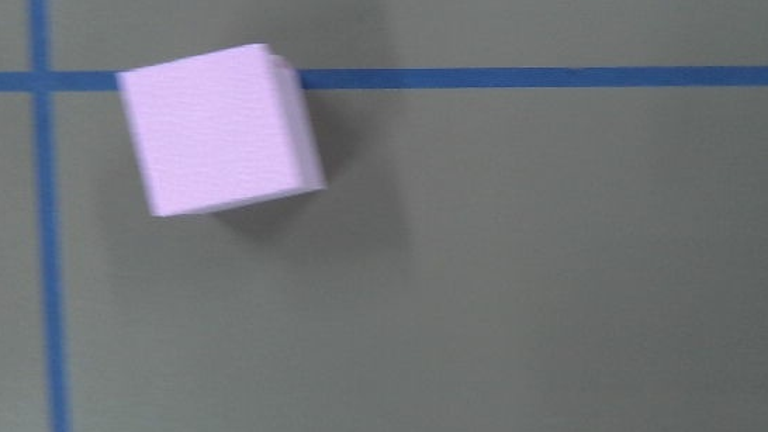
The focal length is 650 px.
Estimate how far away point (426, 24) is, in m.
0.32
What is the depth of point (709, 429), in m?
0.33
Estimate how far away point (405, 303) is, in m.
0.33
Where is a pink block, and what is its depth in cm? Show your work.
Location: (220, 127)
Endpoints: (204, 55), (238, 206)
Size in pixels = √((238 - 204)² + (206 - 55)²) = 155 px
Actual size ≈ 6.1 cm
Distance = focal length × actual size / size in pixels = 650 × 6.1 / 155 = 25.6 cm
